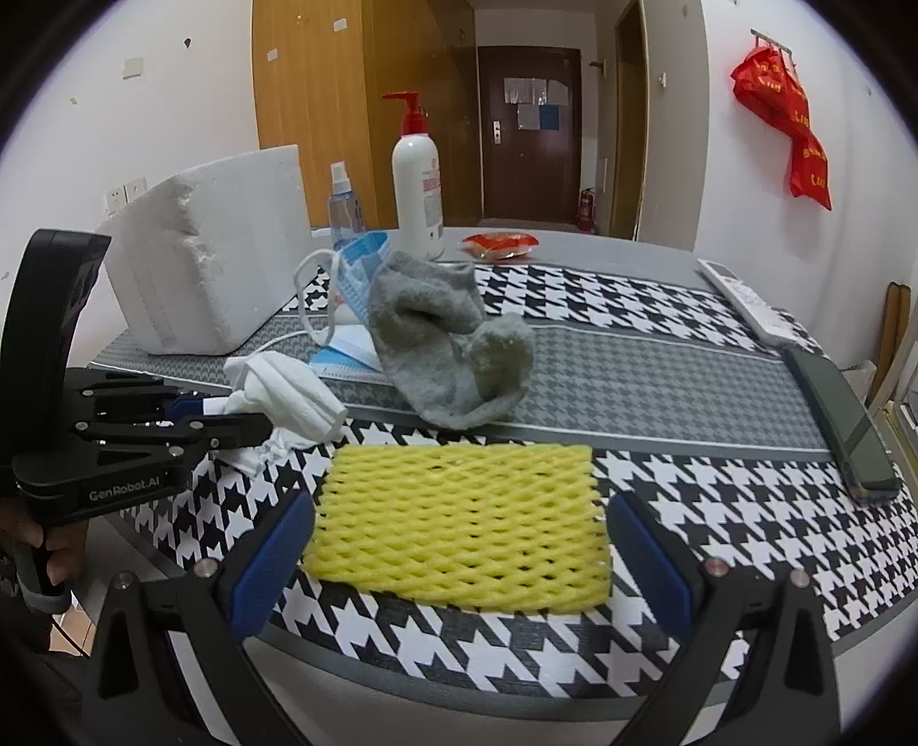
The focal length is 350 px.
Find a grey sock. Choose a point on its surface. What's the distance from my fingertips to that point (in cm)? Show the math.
Where the fingertips would meet: pixel (462, 487), depth: about 12.9 cm
Grey sock: pixel (441, 350), depth: about 18.5 cm
Ahead = object depth - fingertip depth = 18.5 - 12.9 = 5.6 cm
Right of the fingertips: about -1.1 cm
Down from the fingertips: about -5.8 cm
Total distance = sqrt(ahead^2 + right^2 + down^2) = sqrt(5.6^2 + (-1.1)^2 + (-5.8)^2) = 8.1 cm
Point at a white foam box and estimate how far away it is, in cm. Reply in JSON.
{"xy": [202, 257], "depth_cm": 19.8}
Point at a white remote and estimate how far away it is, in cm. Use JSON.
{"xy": [747, 299], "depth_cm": 25.9}
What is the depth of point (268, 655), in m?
0.09
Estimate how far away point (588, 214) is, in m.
3.06
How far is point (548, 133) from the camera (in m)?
2.78
